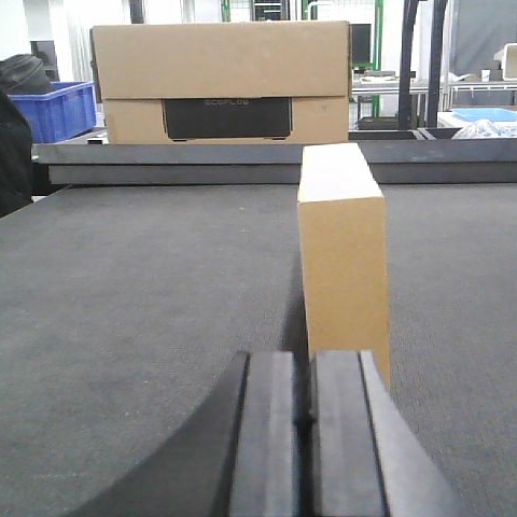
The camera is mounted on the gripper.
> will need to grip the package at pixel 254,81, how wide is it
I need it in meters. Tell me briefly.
The package at pixel 254,81 is approximately 0.210 m in width.
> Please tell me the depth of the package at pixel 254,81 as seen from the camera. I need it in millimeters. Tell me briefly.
The package at pixel 254,81 appears at a camera distance of 978 mm.
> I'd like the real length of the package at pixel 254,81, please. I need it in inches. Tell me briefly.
The estimate for the length of the package at pixel 254,81 is 18.1 in.
